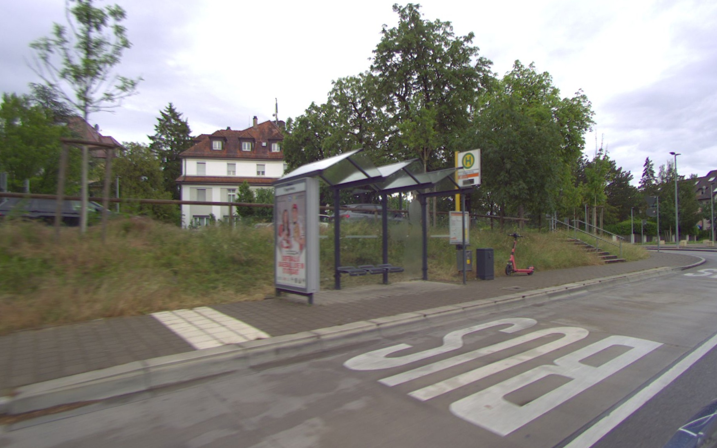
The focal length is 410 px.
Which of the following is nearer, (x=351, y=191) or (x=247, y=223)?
(x=247, y=223)

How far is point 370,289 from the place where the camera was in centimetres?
907

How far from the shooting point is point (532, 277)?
1123cm

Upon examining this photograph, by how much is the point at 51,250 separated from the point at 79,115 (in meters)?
2.70

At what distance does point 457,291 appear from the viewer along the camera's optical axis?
8.70m

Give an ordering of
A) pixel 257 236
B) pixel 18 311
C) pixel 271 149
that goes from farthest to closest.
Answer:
pixel 271 149
pixel 257 236
pixel 18 311

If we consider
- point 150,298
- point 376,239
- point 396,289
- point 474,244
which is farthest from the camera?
point 474,244

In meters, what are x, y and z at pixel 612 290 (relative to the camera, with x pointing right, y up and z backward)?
(6.33, -1.58, -9.96)

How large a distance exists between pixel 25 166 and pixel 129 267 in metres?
24.7

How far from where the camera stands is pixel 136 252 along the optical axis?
8.53m

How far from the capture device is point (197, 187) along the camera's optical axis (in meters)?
49.9

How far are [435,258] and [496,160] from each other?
5432 millimetres

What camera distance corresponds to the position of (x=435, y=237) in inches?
531

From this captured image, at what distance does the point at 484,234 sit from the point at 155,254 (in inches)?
446

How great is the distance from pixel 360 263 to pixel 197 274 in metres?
4.28

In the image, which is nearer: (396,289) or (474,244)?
(396,289)

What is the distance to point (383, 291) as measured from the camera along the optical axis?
8.79m

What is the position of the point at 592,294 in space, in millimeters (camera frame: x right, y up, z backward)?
(5446, -1580, -9297)

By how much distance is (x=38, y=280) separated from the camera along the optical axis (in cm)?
682

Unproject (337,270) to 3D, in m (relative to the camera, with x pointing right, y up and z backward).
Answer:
(-0.48, -1.01, -9.22)

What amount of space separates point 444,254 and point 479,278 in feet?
5.53

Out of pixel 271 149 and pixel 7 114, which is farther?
pixel 271 149

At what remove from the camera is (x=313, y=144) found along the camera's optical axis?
2946cm
